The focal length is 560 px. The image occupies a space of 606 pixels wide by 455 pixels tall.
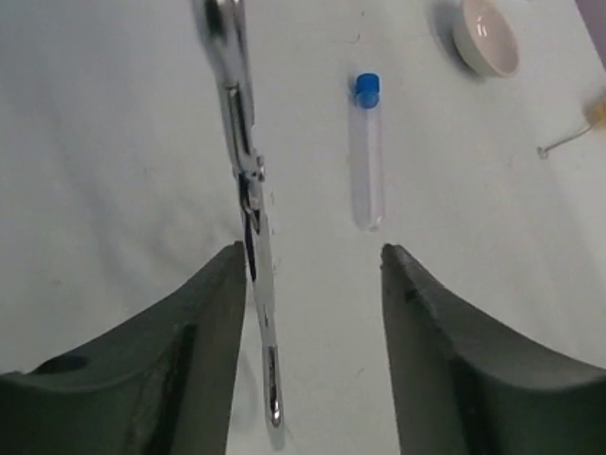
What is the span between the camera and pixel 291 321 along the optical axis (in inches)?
9.43

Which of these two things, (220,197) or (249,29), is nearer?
(220,197)

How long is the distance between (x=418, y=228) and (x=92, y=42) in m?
0.18

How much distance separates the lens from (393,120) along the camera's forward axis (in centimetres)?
31.9

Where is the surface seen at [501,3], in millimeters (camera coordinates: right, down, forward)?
(166, -187, 452)

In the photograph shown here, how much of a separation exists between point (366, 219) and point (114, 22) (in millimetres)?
147

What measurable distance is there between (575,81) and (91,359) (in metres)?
0.53

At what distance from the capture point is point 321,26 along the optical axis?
30.2 cm

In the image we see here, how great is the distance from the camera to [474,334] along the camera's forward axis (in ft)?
0.28

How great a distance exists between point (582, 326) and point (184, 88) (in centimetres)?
31.1

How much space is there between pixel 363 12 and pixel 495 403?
31.6 centimetres

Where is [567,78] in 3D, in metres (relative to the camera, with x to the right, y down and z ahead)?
(0.239, -0.134, 0.491)

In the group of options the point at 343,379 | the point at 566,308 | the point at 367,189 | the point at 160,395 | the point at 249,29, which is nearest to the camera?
the point at 160,395

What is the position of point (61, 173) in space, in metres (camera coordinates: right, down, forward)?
(-0.084, -0.019, 0.197)

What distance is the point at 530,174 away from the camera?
1.308ft

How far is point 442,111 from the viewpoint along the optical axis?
13.85 inches

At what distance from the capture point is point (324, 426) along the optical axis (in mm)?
236

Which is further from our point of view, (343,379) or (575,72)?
(575,72)

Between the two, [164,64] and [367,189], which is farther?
[367,189]

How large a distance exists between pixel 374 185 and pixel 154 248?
0.419 ft

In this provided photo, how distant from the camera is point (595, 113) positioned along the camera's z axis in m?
0.50

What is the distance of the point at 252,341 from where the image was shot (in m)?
0.23

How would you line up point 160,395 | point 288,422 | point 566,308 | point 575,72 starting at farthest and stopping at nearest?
1. point 575,72
2. point 566,308
3. point 288,422
4. point 160,395
